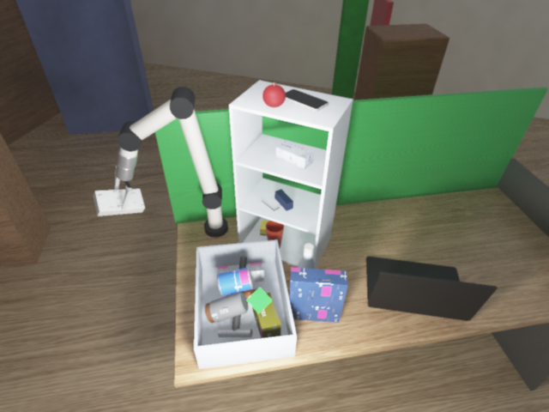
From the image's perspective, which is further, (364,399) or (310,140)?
(364,399)

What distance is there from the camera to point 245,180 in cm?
138.4

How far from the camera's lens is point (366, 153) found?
5.244ft

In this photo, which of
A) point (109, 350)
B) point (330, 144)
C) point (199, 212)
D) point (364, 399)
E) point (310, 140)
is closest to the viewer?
point (330, 144)

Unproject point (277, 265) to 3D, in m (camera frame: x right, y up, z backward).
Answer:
(0.011, -0.224, -1.396)

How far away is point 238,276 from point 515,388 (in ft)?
5.098

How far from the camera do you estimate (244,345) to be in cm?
109.6

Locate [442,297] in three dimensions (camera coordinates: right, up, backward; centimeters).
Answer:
(54.4, -29.7, -120.7)

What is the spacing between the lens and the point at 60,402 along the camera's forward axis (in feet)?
5.670

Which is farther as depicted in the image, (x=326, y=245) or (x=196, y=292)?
(x=326, y=245)

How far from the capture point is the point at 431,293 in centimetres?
119.9

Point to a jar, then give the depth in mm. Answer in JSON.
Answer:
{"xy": [226, 307], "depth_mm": 1213}

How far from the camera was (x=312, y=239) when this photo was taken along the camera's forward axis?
1.563m

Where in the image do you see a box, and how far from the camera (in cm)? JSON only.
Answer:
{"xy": [268, 321], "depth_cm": 118.6}

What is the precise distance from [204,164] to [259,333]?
621mm

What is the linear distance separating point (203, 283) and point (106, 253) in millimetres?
1314

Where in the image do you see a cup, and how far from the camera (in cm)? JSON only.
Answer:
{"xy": [274, 228], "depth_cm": 150.8}

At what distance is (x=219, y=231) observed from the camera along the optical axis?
1.554m

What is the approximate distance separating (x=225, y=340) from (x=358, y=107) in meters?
0.982

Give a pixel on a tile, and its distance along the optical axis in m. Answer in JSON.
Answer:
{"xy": [259, 300], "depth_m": 1.220}

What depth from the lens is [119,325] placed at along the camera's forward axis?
202.6 cm
